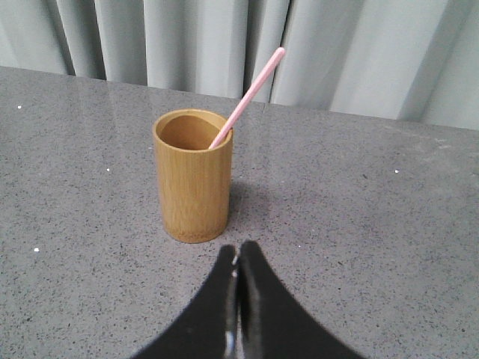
1. Depth estimate for the bamboo cylinder, please. Use cm. A rough figure will do. Say it as you would aloud.
Thirty-five centimetres.
2. teleop check: sideways distance from claw to the bamboo cylinder? Use cm. A rough figure will do. Say it as you would aloud.
Left by five centimetres.
